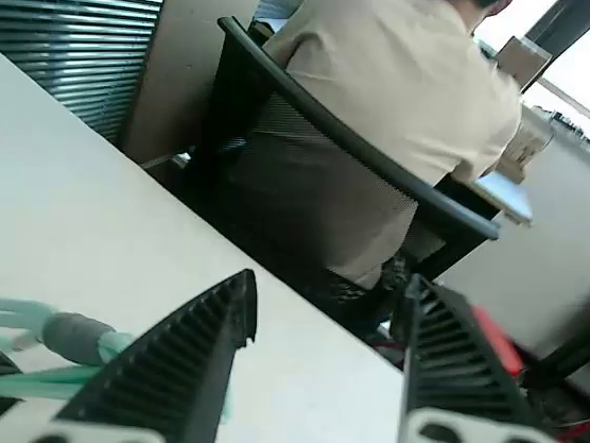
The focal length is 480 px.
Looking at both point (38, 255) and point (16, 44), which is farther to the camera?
point (16, 44)

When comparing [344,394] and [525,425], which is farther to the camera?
[344,394]

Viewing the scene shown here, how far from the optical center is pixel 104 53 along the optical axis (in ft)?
3.188

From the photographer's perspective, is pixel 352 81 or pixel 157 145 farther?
pixel 157 145

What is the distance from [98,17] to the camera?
907mm

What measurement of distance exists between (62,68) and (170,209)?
1.703ft

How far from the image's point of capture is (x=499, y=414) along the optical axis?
8.5 centimetres

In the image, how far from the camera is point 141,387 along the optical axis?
0.088m

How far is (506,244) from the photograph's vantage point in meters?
2.185

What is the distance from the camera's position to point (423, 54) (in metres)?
0.747

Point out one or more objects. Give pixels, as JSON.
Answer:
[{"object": "pouch", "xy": [0, 318]}]

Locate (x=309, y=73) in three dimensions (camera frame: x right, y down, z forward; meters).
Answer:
(0.023, -0.233, 0.757)

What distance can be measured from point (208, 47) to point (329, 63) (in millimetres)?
562

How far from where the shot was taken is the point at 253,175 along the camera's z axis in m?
0.774

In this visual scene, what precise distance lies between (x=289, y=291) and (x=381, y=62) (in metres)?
0.391

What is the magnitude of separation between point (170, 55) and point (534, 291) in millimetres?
1910

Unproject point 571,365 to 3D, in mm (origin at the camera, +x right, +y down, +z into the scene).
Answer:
(1261, 659, 2183)

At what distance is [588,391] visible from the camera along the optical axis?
2.179 meters
